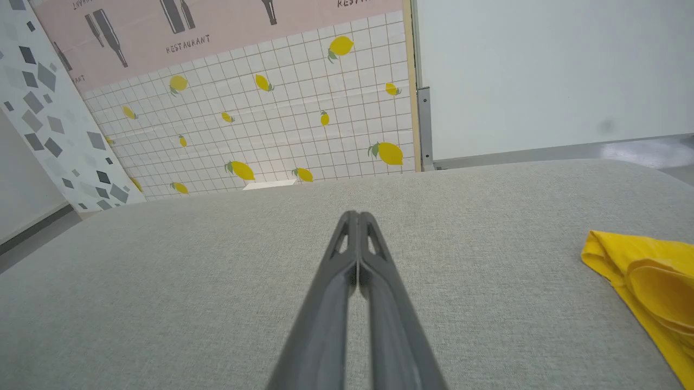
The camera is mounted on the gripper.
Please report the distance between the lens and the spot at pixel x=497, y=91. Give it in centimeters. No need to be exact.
Roughly 98 centimeters.
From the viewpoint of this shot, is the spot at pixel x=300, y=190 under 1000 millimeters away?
yes
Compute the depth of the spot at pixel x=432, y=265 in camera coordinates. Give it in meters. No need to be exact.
0.25 meters or so.
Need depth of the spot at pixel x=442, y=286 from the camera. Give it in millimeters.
Roughly 226 millimeters.
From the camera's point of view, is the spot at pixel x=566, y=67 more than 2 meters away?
no
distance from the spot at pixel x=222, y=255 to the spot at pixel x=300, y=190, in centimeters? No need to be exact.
roughly 17 centimeters
